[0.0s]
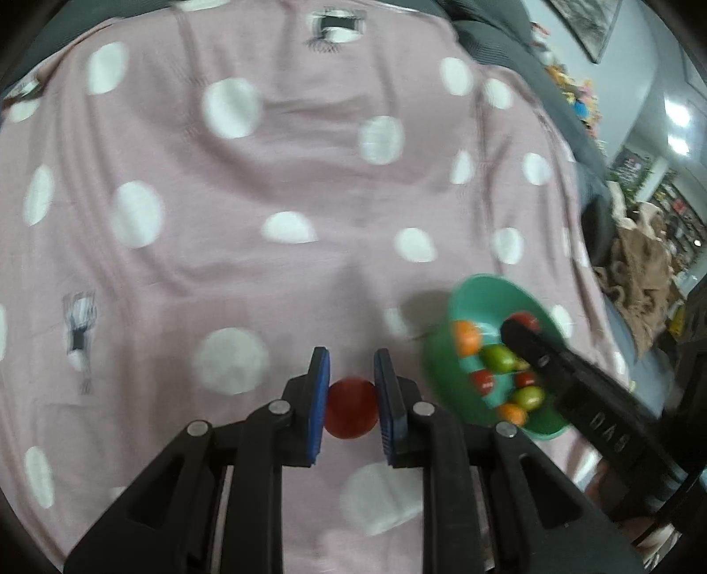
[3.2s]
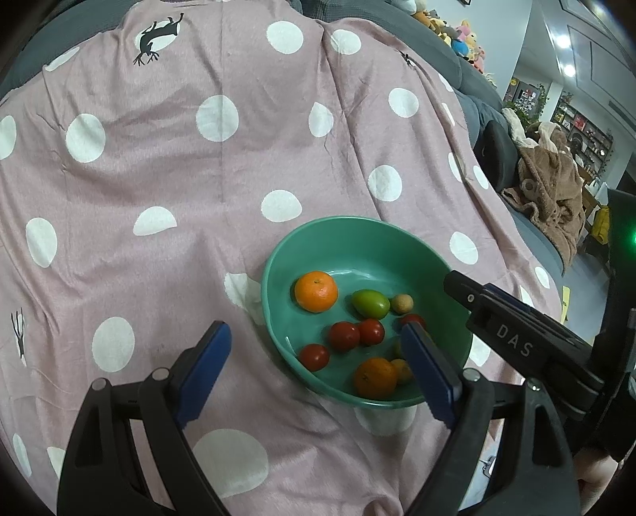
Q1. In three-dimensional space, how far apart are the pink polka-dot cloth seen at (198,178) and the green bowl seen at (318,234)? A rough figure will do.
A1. 21 centimeters

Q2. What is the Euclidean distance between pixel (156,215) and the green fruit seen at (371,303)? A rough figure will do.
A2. 32 centimeters

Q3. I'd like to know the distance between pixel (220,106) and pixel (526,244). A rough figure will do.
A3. 86 centimeters

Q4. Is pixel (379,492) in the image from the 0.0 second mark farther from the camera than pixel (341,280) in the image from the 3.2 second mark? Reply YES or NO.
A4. NO

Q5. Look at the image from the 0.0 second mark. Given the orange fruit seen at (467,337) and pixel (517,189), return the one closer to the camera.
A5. the orange fruit seen at (467,337)

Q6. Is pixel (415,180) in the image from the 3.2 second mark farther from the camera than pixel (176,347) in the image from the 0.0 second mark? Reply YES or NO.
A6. YES

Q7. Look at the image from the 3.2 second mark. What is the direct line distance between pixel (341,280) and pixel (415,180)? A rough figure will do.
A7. 27 centimeters

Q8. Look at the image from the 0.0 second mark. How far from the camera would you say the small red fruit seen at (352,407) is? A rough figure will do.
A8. 11 centimeters

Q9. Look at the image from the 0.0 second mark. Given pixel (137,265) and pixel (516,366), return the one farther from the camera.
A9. pixel (516,366)

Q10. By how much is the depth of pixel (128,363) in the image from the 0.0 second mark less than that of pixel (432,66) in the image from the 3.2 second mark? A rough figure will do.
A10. 39 centimeters

